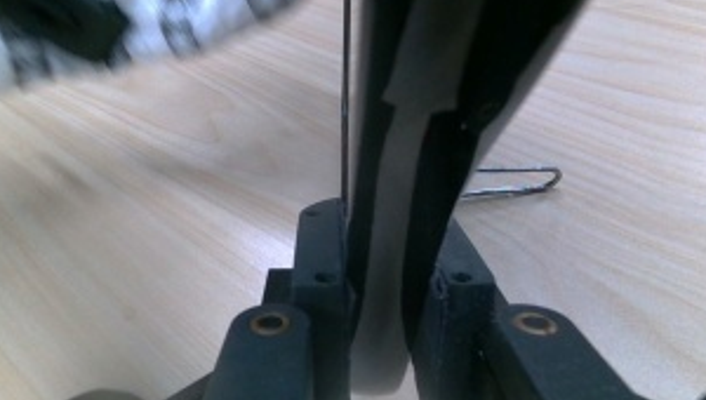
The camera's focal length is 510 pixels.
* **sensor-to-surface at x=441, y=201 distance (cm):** 6.6
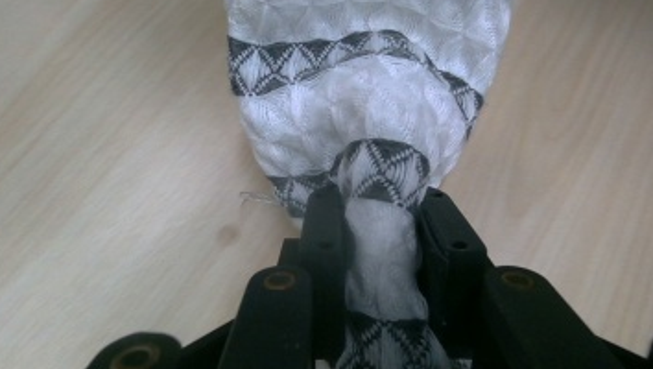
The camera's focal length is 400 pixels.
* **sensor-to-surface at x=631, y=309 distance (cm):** 14.5
